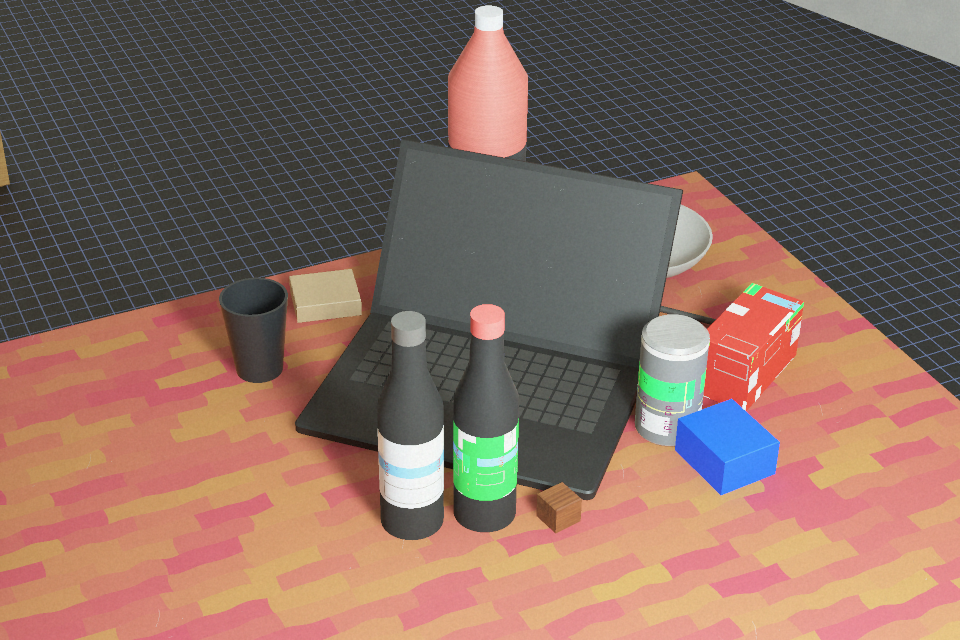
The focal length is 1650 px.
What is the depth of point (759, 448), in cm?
159.5
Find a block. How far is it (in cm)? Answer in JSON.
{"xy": [559, 507], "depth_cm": 154.2}
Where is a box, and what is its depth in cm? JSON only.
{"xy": [325, 295], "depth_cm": 183.7}
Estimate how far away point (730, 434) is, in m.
1.61
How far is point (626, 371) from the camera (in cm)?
174.4
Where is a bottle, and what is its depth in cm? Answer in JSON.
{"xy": [485, 429], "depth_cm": 148.4}
